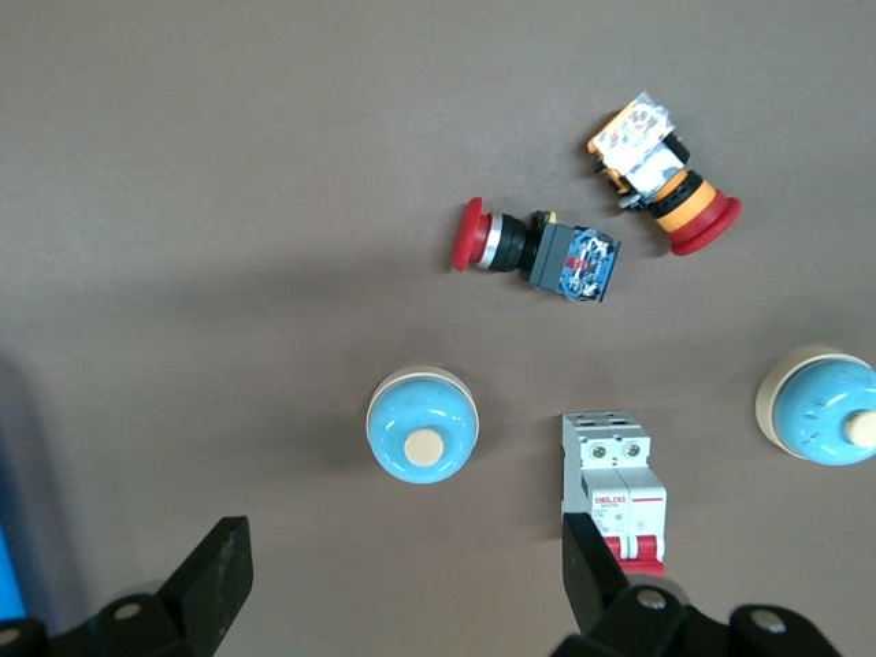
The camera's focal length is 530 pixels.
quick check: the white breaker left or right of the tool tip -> Pretty sure it's right.
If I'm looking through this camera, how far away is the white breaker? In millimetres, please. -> The white breaker sits about 259 millimetres away.
